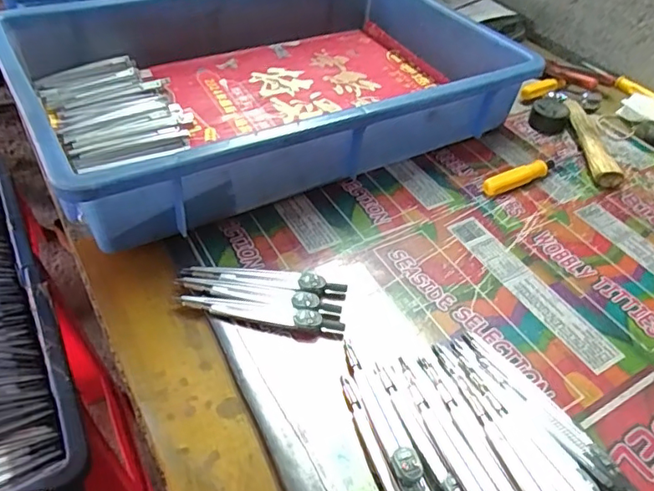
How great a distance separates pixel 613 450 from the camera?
31.0cm

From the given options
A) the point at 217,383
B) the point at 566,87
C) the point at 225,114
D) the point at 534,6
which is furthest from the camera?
the point at 534,6

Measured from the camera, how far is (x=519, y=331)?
1.206 ft

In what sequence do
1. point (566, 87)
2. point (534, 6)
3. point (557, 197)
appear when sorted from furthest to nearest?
point (534, 6)
point (566, 87)
point (557, 197)

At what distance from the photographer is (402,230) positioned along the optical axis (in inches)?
17.02

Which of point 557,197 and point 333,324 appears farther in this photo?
point 557,197

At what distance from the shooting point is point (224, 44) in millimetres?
610

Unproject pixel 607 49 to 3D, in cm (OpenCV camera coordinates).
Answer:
(34.0, -23.7, 63.4)

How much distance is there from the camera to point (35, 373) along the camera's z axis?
0.48m

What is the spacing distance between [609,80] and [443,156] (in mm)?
250

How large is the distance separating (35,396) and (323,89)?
39.6cm

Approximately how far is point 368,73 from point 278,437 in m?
0.44

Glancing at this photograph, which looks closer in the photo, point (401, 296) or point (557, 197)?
point (401, 296)

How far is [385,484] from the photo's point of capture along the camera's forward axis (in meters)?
0.28

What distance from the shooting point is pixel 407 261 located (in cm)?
41.0

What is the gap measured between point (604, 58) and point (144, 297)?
59.8 cm

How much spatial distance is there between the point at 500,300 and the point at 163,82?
1.286 feet

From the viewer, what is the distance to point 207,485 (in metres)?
0.29

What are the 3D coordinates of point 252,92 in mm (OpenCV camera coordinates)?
(-78, -161, 565)

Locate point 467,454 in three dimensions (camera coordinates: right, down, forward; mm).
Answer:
(74, 110, 285)

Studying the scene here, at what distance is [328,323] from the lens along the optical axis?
14.11 inches

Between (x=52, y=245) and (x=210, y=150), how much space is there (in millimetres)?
1078

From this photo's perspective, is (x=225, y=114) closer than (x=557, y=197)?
No
